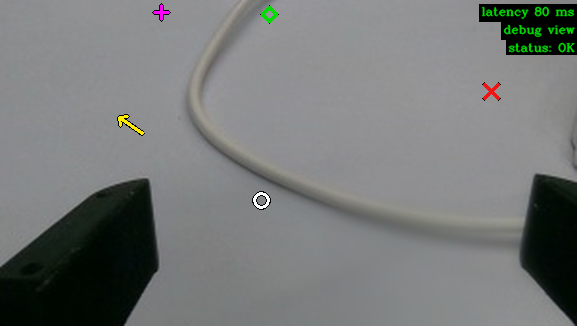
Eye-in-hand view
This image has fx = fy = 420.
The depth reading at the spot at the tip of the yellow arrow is 0.224 metres.
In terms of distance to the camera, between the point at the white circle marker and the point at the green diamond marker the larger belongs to the point at the green diamond marker.
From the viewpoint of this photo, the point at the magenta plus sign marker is 0.304 metres away.
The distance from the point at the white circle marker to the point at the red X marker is 0.173 metres.
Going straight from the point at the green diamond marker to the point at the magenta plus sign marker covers 0.078 metres.
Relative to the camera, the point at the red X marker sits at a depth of 0.266 metres.
